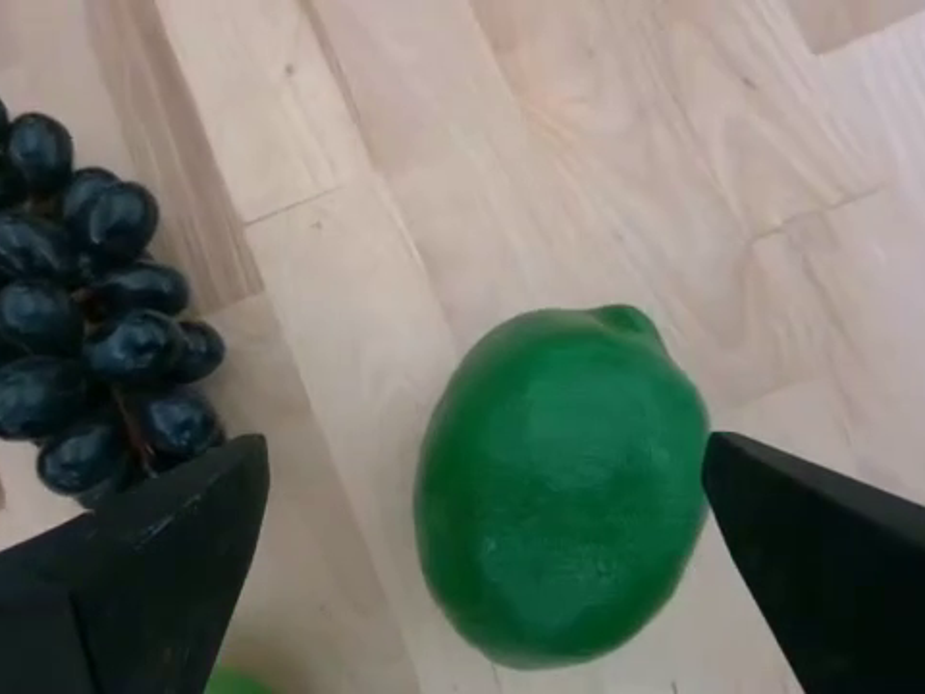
To line up with the big bumpy green lime @ (x=557, y=494), the gripper must shift right.
The range from the camera to the big bumpy green lime @ (x=557, y=494) is 12 centimeters.
To face the big bumpy green lime @ (x=557, y=494) head-on, the arm should shift in its camera frame down.
